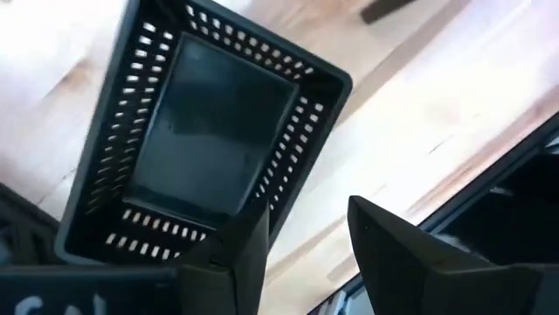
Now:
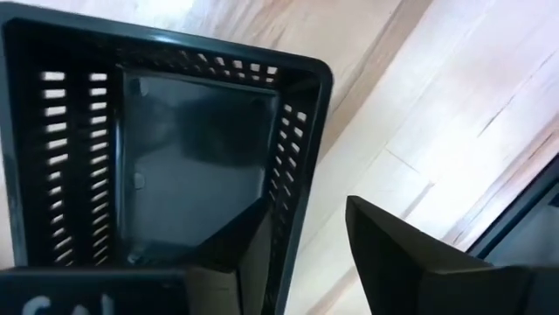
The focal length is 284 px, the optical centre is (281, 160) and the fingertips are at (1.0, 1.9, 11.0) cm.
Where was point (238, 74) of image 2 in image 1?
[276, 65]
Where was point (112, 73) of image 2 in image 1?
[176, 35]
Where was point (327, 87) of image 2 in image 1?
[345, 96]
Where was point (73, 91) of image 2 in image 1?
[154, 44]
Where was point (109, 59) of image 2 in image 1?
[180, 23]
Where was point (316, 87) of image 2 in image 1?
[337, 93]
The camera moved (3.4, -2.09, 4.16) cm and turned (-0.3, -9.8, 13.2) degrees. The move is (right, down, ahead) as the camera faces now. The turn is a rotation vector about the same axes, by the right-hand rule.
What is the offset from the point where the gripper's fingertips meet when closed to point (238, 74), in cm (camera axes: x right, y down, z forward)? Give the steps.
In image 1: (276, 65)
Lens distortion: small
Corrected for the turn = (276, 65) rotated by (0.3, 9.8, -13.2) degrees = (302, 61)
Shift in x = 302 − 238 = 64 px
Pixels from centre = 302 − 281 = 21 px
Depth = (focal length × move right − pixels from centre × move ahead) / shift = (284 × 3.4 − 21 × 4.16) / 64 = (965.6 − 87.36) / 64 = 878.24 / 64 = 13.7 cm
Right of the camera = (x − centre x) × depth / focal length = (238 − 281) × 13.7 / 284 = -2.1 cm
Down from the camera = (y − centre y) × depth / focal length = (74 − 160) × 13.7 / 284 = -4.1 cm
From the fingertips = (right, down, depth) − fingertips = (-2.1, -4.1, 13.7) − (1.0, 1.9, 11.0) = (-3.1, -6.0, 2.7) cm
Would closing now pinch that exact spot? no
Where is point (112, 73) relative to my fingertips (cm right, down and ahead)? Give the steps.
In image 1: (176, 35)
Lens distortion: small
Corrected for the turn = (176, 35) rotated by (0.3, 9.8, -13.2) degrees = (204, 60)
Shift in x = 204 − 112 = 92 px
Pixels from centre = 204 − 281 = -77 px
Depth = (focal length × move right − pixels from centre × move ahead) / shift = (284 × 3.4 − (-77) × 4.16) / 92 = (965.6 − (-320.32)) / 92 = 1285.92 / 92 = 14.0 cm
Right of the camera ≈ -8.5 cm
Down from the camera ≈ -4.4 cm
From the fingertips = (right, down, depth) − fingertips = (-8.5, -4.4, 14.0) − (1.0, 1.9, 11.0) = (-9.5, -6.3, 3.0) cm
Would closing now pinch that exact spot? no
